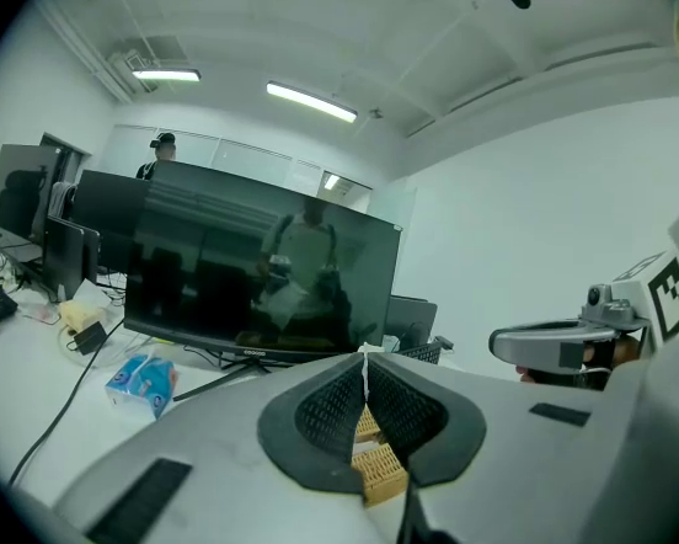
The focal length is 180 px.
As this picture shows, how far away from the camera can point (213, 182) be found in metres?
0.327

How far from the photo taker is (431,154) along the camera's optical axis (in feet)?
7.267

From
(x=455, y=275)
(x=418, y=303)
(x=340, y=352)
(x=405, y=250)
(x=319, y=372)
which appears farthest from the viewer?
(x=405, y=250)

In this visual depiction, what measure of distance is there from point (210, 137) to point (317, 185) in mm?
1859

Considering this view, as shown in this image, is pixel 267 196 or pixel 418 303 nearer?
pixel 267 196

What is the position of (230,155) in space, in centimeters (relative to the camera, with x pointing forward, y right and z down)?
(231.2, -166.6, -170.3)

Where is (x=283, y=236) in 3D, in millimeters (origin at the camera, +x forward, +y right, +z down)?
(384, -119, -73)

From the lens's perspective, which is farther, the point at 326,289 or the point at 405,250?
the point at 405,250

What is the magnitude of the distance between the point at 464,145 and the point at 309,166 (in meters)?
2.225

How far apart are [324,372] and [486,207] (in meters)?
1.865

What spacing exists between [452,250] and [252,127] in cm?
324.3

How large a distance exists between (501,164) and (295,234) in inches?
76.20

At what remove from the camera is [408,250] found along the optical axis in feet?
7.112

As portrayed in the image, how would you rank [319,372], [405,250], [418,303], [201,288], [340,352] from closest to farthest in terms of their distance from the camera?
1. [319,372]
2. [201,288]
3. [340,352]
4. [418,303]
5. [405,250]

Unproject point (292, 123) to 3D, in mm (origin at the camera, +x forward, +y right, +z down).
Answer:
(2434, -805, -2333)

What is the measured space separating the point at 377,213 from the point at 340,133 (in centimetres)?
153.0

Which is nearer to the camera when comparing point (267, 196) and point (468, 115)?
point (267, 196)

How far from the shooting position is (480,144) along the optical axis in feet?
4.694

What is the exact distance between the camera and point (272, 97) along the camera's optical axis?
7.301ft

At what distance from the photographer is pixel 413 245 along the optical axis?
211.1 centimetres

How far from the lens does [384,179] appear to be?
3.012 m

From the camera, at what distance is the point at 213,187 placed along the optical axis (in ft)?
1.077

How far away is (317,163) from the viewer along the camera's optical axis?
2690mm
